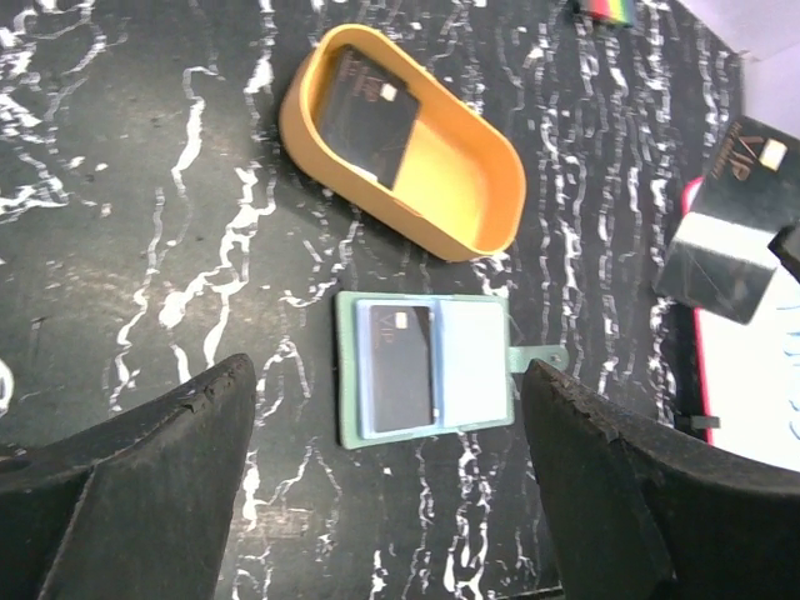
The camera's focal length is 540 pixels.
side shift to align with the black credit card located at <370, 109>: left by 1.4 cm
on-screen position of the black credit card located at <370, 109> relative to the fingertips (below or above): above
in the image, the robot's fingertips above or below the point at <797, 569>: above
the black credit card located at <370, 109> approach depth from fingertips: 25.3 cm
